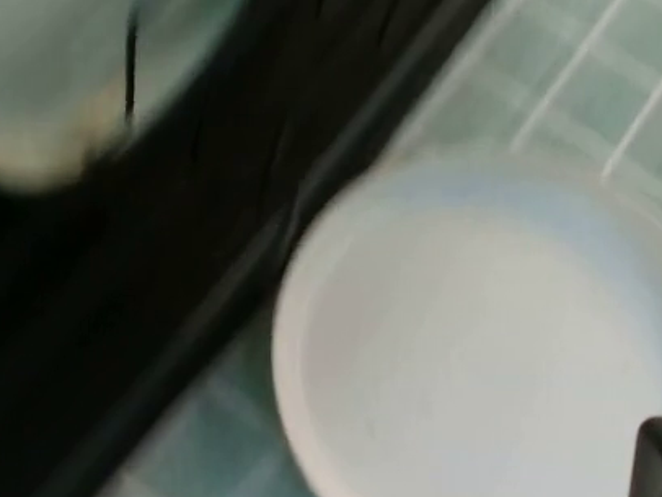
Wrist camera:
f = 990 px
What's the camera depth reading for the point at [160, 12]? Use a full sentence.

The point at [160, 12] has a depth from the camera of 38.6 cm.

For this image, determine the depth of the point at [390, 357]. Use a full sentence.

In this image, the depth of the point at [390, 357] is roughly 40.2 cm.

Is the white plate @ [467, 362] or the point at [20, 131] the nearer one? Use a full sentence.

From the camera's viewpoint, the closer of the white plate @ [467, 362] and the point at [20, 131] is the point at [20, 131].

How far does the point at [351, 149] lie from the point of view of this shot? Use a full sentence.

The point at [351, 149] appears at a camera distance of 42.3 cm.

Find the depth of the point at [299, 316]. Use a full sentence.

From the viewpoint of this photo, the point at [299, 316] is 39.0 cm away.

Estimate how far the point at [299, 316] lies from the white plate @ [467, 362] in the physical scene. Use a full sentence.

The segment joining the white plate @ [467, 362] and the point at [299, 316] has a length of 7.4 cm.

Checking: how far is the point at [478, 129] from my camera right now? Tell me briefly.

The depth of the point at [478, 129] is 46.5 cm.

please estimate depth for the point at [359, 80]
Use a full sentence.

The image puts the point at [359, 80] at a depth of 44.5 cm.

